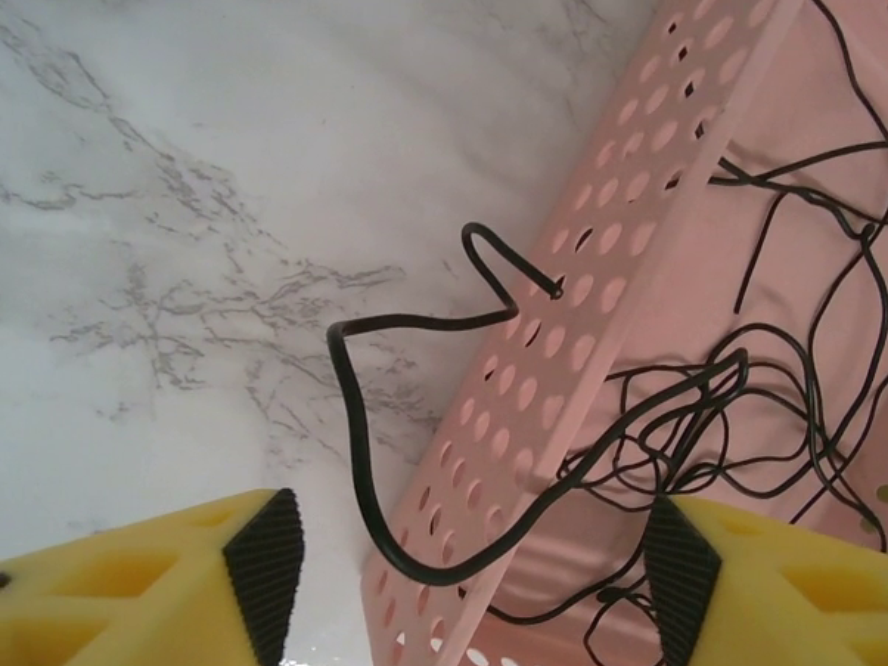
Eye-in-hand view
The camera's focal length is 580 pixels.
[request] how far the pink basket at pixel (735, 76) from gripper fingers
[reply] about 10.4 centimeters
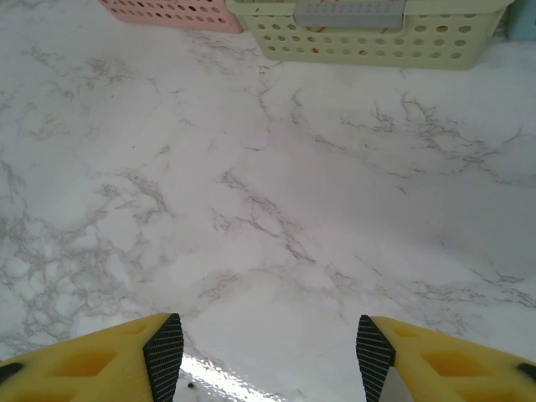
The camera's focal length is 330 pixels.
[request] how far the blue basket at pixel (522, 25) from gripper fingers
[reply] about 30.6 centimeters
